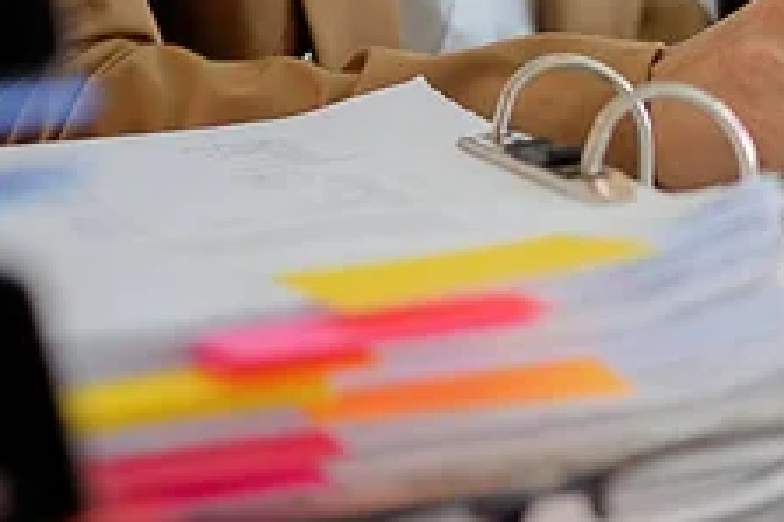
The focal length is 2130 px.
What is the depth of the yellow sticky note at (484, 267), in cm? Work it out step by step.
Edge pixels: (299, 295), (643, 246)
Real span: about 7.5 cm
Span in pixels = sqrt((643 - 299)^2 + (295 - 246)^2) = 347 px
Depth = focal length * real span / span in pixels = 2130 * 7.5 / 347 = 46.0 cm
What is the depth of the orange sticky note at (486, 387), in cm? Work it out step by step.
Edge pixels: (306, 411), (621, 377)
Real span: about 6.6 cm
Span in pixels = sqrt((621 - 306)^2 + (411 - 377)^2) = 317 px
Depth = focal length * real span / span in pixels = 2130 * 6.6 / 317 = 44.3 cm
